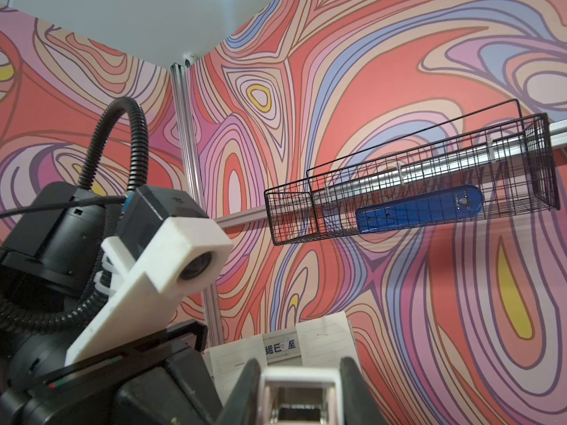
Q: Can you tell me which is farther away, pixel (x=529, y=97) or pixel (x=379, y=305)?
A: pixel (x=379, y=305)
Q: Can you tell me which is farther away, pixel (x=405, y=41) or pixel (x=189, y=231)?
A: pixel (x=405, y=41)
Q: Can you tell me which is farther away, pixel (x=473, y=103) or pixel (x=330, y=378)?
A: pixel (x=473, y=103)
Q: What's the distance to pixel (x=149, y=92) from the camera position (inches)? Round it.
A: 33 inches
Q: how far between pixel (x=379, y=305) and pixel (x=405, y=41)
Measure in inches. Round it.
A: 19 inches
